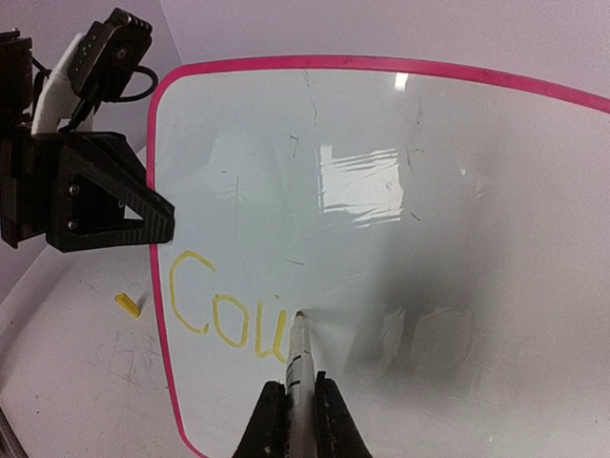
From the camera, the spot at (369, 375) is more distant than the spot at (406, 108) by 3.6 cm.
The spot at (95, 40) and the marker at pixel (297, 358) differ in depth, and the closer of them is the marker at pixel (297, 358).
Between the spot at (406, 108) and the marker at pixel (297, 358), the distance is 9.6 cm.
